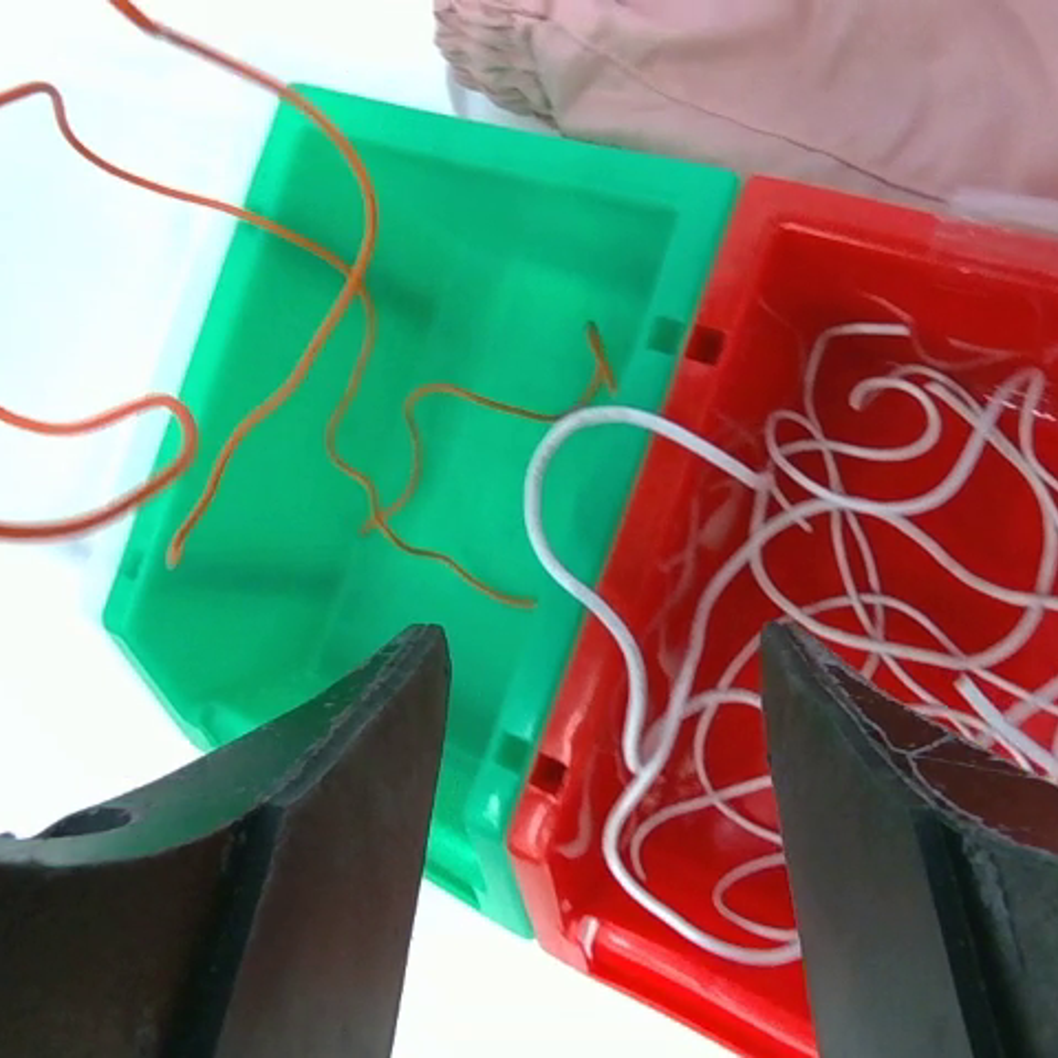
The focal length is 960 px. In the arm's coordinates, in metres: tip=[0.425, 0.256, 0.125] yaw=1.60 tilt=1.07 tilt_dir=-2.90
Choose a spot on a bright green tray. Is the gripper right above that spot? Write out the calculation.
Bright green tray: pixel (552, 236)
Spot straight below the gripper: (718, 648)
Error right in the image ≈ -0.038 m
Error up in the image ≈ 0.101 m
Image right, in the arm's axes = (cos(yaw), sin(yaw)) = (cos(1.60), sin(1.60)) = (-0.029, 1.000)
Image up, in the arm's axes = (-sin(yaw), cos(yaw)) = (-1.000, -0.029)
Move = error right × image right + error up × image up = -0.038 × (-0.029, 1.000) + 0.101 × (-1.000, -0.029) = (-0.100, -0.041) m
Target = tip + move = (0.425, 0.256) + (-0.100, -0.041) = (0.325, 0.215) m
Distance to move = √((-0.100)² + (-0.041)²) = 0.108 m
Lined up (within 0.02 m)? 0.108 ≥ 0.02, so no
